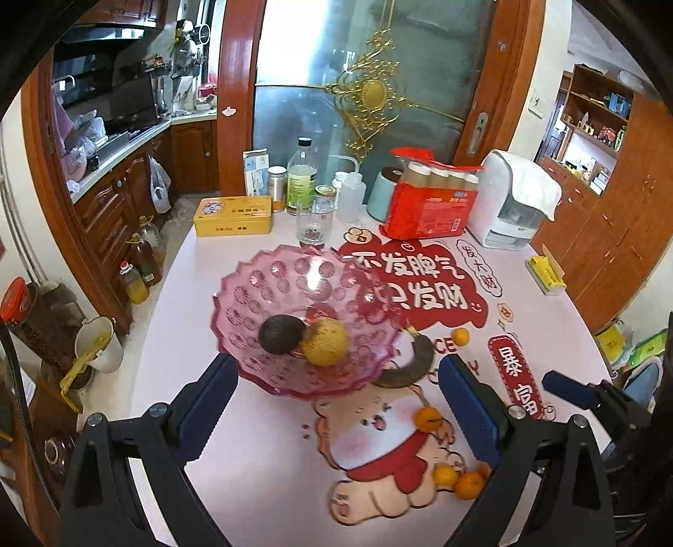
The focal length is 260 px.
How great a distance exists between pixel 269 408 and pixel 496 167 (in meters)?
0.777

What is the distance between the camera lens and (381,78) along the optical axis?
0.498 metres

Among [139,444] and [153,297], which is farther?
[153,297]

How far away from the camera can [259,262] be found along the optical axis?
0.429 m

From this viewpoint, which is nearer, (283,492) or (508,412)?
(508,412)

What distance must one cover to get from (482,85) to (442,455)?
89.5 cm

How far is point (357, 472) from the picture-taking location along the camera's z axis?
275 millimetres

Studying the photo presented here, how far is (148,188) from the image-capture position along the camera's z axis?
129.9 centimetres

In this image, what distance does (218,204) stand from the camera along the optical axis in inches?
21.96

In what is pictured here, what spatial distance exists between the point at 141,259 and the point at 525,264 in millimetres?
1799

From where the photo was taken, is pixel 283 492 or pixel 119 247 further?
pixel 119 247

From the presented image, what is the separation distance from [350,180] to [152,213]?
4.973 feet

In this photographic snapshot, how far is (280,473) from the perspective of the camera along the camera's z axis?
0.260m

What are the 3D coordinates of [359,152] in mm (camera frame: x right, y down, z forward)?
(69, -371, 655)

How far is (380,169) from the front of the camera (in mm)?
695

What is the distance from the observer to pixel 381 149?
2.134 feet

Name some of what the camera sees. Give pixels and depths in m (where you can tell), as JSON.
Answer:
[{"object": "pink glass bowl", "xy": [269, 294]}, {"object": "dark avocado", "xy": [279, 334], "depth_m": 0.341}, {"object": "yellow tin", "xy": [234, 216], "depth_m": 0.531}, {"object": "white appliance", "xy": [512, 202], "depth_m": 0.572}, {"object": "yellow speckled fruit", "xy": [326, 341], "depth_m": 0.337}, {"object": "yellow box", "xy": [547, 274], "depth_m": 0.592}]

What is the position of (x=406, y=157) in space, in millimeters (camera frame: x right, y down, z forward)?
(159, -283, 507)
